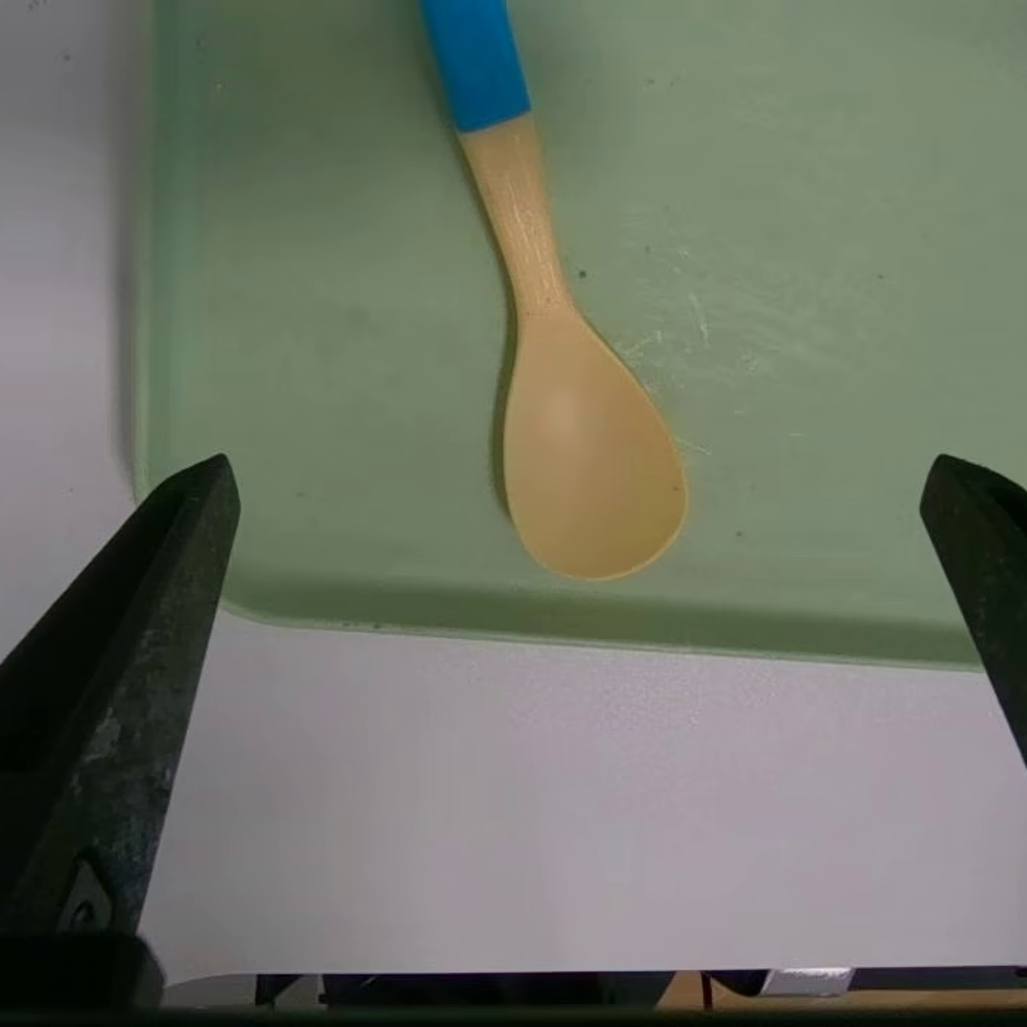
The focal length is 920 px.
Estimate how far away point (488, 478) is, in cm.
21.8
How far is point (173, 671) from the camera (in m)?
0.099
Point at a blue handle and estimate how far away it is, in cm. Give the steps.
Location: (489, 109)
Edges: (439, 68), (514, 45)
Span in the image = sqrt((514 - 439)^2 + (68 - 45)^2) = 78 px
Actual span: about 1.4 cm
Depth = focal length * actual span / span in the image = 920 * 1.4 / 78 = 16.5 cm
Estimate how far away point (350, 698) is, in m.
0.244
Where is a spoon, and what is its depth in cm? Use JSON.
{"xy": [598, 497], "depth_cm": 21.8}
